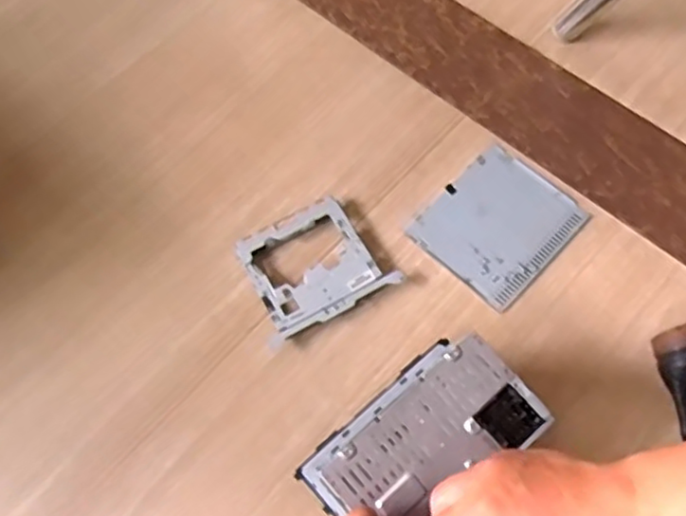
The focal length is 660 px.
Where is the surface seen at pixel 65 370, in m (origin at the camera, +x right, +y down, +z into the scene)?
(-0.334, 0.135, 0.792)

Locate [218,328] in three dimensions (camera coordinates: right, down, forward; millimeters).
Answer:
(-153, 87, 808)

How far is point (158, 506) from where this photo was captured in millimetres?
718

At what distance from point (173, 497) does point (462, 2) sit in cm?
80.1

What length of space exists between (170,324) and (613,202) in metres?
0.580

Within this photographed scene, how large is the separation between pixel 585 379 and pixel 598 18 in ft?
1.770

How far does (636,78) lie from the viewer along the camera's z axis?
92.2cm

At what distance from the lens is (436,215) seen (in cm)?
84.4

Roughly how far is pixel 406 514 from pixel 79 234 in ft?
1.936

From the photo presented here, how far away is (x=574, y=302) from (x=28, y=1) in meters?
0.945

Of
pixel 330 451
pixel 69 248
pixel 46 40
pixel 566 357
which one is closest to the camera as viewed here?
pixel 330 451

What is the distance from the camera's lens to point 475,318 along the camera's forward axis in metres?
0.784

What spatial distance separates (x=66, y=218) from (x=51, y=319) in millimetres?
145

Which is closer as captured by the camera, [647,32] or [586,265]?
[586,265]

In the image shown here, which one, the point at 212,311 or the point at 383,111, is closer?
the point at 212,311

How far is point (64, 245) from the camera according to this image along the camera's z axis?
2.891ft

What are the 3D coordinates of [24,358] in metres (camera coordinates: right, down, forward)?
(-0.390, 0.122, 0.804)

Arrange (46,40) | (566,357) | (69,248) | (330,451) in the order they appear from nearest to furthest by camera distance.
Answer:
(330,451), (566,357), (69,248), (46,40)

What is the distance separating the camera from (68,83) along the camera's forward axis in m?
0.965

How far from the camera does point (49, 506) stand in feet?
2.312

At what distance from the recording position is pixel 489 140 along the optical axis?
885 mm

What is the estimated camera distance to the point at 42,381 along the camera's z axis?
2.567ft

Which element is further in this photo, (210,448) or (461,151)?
(461,151)
